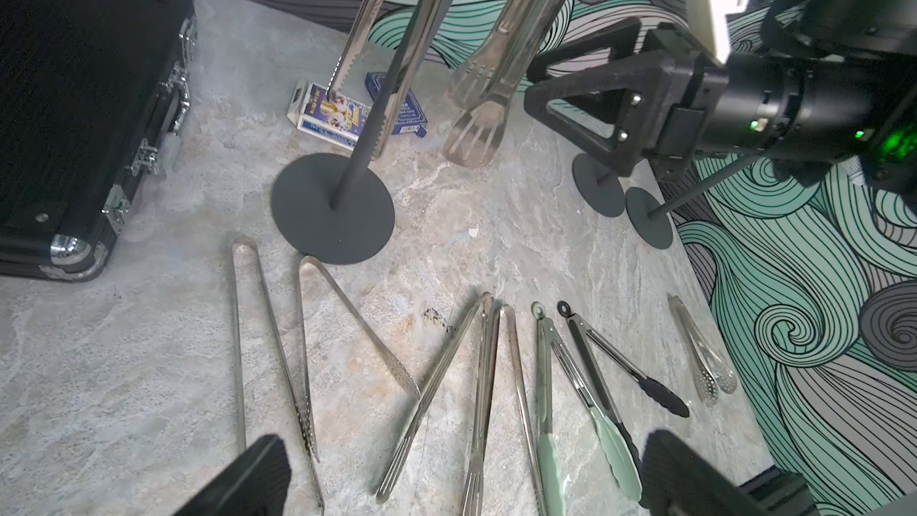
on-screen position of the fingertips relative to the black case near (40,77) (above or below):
below
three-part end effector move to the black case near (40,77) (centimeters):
left: 34.8; up: 6.6; forward: 25.7
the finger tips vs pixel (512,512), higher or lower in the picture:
higher
